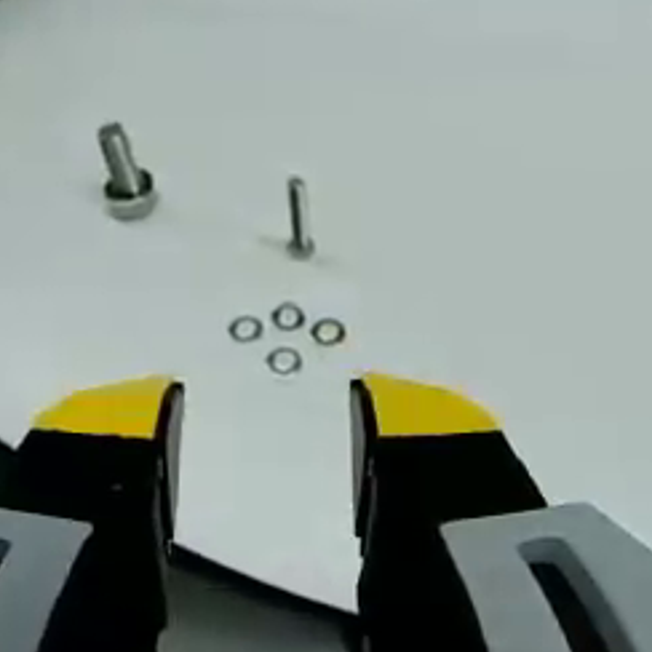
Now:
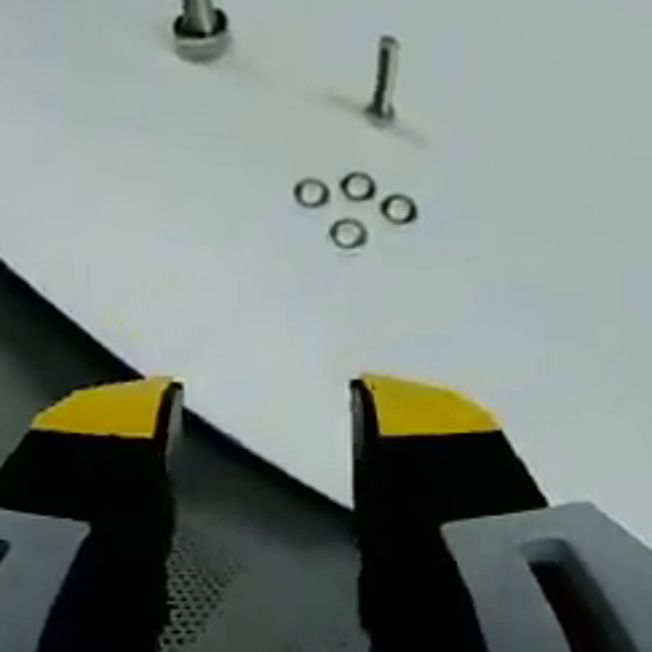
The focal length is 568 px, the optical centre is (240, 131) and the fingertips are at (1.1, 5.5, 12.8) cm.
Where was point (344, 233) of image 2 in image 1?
[280, 361]
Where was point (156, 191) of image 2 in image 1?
[102, 342]
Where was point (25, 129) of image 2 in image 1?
out of view
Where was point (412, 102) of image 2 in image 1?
[327, 235]
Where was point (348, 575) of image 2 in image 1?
out of view
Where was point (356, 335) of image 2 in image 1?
[302, 449]
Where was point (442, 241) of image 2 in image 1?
[373, 354]
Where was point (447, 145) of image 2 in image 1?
[369, 266]
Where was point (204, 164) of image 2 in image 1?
[144, 314]
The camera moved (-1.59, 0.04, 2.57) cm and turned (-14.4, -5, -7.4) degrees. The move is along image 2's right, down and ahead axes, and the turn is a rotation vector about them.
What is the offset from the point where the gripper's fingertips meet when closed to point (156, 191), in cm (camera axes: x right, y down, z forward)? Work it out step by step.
Match in image 1: (102, 342)
Lens distortion: too large to triangulate
Estimated depth: about 30.6 cm
Right of the camera = (x - centre x) * depth / focal length = (156 - 240) * 30.6 / 568 = -4.5 cm
Down from the camera = (y - centre y) * depth / focal length = (191 - 131) * 30.6 / 568 = 3.2 cm
Offset = (right, down, depth) - fingertips = (-4.5, 3.2, 30.6) - (1.1, 5.5, 12.8) = (-5.6, -2.3, 17.8) cm
Is that point where the fingertips would close? no
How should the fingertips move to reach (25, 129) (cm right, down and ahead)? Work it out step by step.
Match in image 1: out of view, so can't triangulate
Estimated depth: about 34.4 cm
Right of the camera: about -13.7 cm
Down from the camera: about -0.1 cm
Offset = (right, down, depth) - fingertips = (-13.7, -0.1, 34.4) - (1.1, 5.5, 12.8) = (-14.8, -5.6, 21.6) cm
Is that point where the fingertips would close? no
